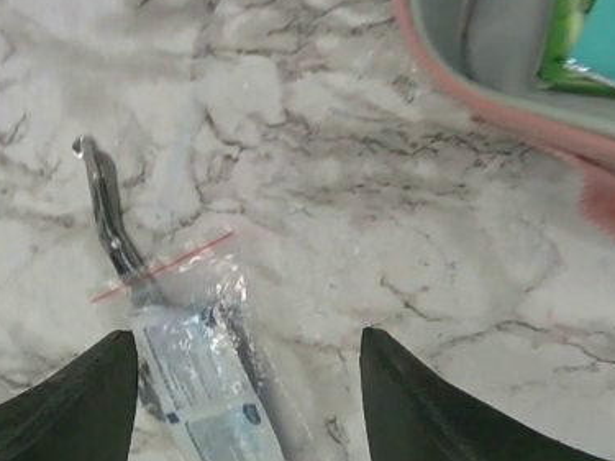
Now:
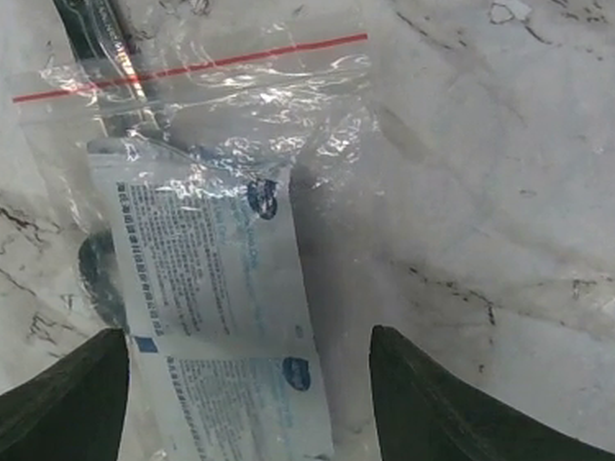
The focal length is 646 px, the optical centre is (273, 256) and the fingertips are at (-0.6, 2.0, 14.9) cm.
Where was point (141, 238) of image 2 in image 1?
[158, 354]
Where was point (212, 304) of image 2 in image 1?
[198, 382]
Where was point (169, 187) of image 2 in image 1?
[166, 324]
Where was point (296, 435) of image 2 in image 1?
[263, 457]
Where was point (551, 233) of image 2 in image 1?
[351, 303]
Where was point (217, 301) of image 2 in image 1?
[200, 379]
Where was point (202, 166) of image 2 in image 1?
[179, 310]
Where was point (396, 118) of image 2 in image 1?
[264, 267]
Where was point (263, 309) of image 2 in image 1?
[223, 378]
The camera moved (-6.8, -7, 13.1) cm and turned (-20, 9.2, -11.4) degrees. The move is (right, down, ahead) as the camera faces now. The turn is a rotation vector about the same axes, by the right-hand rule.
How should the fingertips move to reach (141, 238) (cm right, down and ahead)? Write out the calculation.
In image 1: (158, 354)
Lens distortion: small
Corrected for the turn = (158, 354) rotated by (20, -9.2, 11.4) degrees = (49, 89)
Parallax in y = 89 - 238 = -149 px
Pixels from centre = 89 - 256 = -167 px
Depth = (focal length * move down - pixels from centre * move ahead) / parallax = (646 * (-7) - (-167) * 13.1) / (-149) = (-4522 - (-2187.7)) / (-149) = -2334.3 / (-149) = 15.7 cm
Right of the camera = (x - centre x) * depth / focal length = (141 - 273) * 15.7 / 646 = -3.2 cm
Down from the camera = (y - centre y) * depth / focal length = (238 - 256) * 15.7 / 646 = -0.4 cm
Offset = (right, down, depth) - fingertips = (-3.2, -0.4, 15.7) - (-0.6, 2.0, 14.9) = (-2.6, -2.4, 0.8) cm
Between the fingers? no
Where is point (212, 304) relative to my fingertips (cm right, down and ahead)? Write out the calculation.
In image 1: (198, 382)
Lens distortion: small
Corrected for the turn = (198, 382) rotated by (20, -9.2, 11.4) degrees = (88, 127)
Parallax in y = 127 - 304 = -177 px
Pixels from centre = 127 - 256 = -129 px
Depth = (focal length * move down - pixels from centre * move ahead) / parallax = (646 * (-7) - (-129) * 13.1) / (-177) = (-4522 - (-1689.9)) / (-177) = -2832.1 / (-177) = 16.0 cm
Right of the camera = (x - centre x) * depth / focal length = (212 - 273) * 16.0 / 646 = -1.5 cm
Down from the camera = (y - centre y) * depth / focal length = (304 - 256) * 16.0 / 646 = 1.2 cm
Offset = (right, down, depth) - fingertips = (-1.5, 1.2, 16.0) - (-0.6, 2.0, 14.9) = (-0.9, -0.8, 1.1) cm
Between the fingers? maybe
